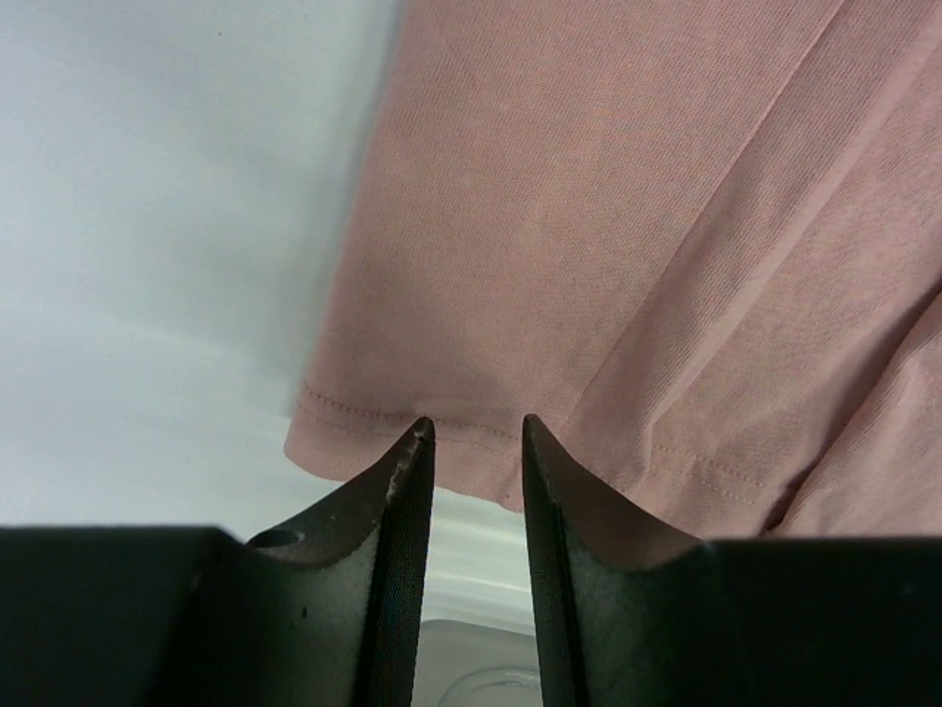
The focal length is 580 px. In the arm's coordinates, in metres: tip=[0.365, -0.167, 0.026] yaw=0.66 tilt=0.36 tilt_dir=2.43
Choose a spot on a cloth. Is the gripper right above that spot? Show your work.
Cloth: pixel (645, 224)
Spot straight below the gripper: (477, 392)
Error right in the image ≈ 0.040 m
Error up in the image ≈ 0.050 m
Image right, in the arm's axes = (cos(yaw), sin(yaw)) = (cos(0.66), sin(0.66)) = (0.790, 0.613)
Image up, in the arm's axes = (-sin(yaw), cos(yaw)) = (-0.613, 0.790)
Move = error right × image right + error up × image up = 0.040 × (0.790, 0.613) + 0.050 × (-0.613, 0.790) = (0.001, 0.064) m
New position = tip + move = (0.365, -0.167) + (0.001, 0.064) = (0.366, -0.103) m
Distance to move = √(0.001² + 0.064²) = 0.064 m
Lined up (within 0.02 m)? 0.064 ≥ 0.02, so no
